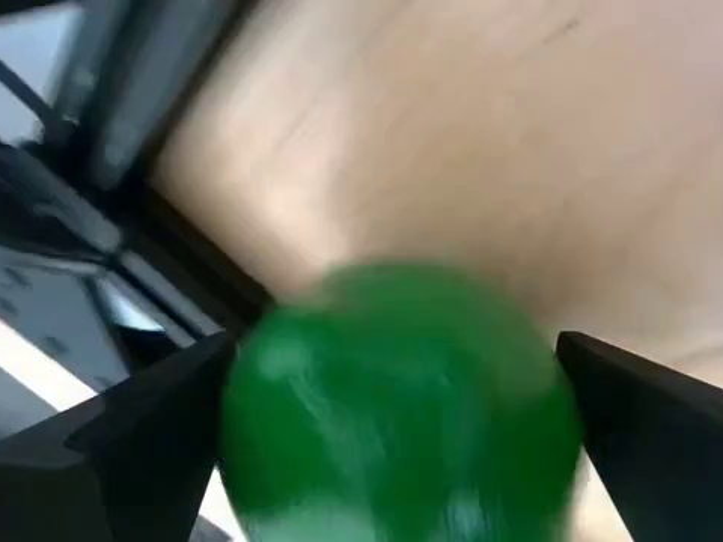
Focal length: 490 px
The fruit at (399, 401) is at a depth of 6.8 centimeters.
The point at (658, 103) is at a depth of 7.6 centimeters.
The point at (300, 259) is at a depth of 12.0 centimeters.
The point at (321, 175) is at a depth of 10.3 centimeters.
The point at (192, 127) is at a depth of 10.6 centimeters.
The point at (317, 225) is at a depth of 11.2 centimeters.
